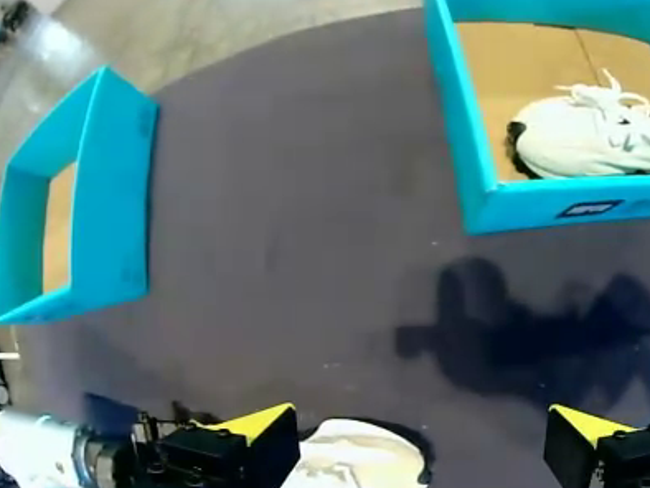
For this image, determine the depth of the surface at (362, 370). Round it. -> 0.34 metres.
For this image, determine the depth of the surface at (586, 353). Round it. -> 0.27 metres.
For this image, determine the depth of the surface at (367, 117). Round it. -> 0.39 metres.
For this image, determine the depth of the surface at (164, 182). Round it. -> 0.46 metres.
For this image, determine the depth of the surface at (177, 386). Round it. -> 0.41 metres.
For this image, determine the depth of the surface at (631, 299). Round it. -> 0.27 metres.
